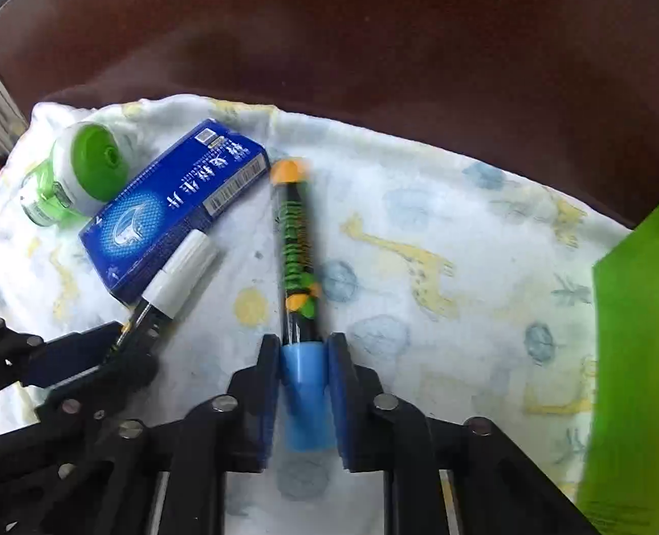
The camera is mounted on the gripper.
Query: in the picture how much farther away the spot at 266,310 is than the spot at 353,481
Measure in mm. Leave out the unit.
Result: 32
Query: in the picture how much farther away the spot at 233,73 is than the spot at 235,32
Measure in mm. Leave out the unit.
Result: 25
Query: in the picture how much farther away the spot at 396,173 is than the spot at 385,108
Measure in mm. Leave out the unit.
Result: 21
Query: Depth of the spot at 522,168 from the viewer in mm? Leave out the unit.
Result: 140
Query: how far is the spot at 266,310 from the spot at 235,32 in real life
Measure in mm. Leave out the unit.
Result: 140
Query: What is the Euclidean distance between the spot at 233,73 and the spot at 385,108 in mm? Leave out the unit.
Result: 87
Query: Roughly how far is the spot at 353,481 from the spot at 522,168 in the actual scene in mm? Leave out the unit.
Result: 171
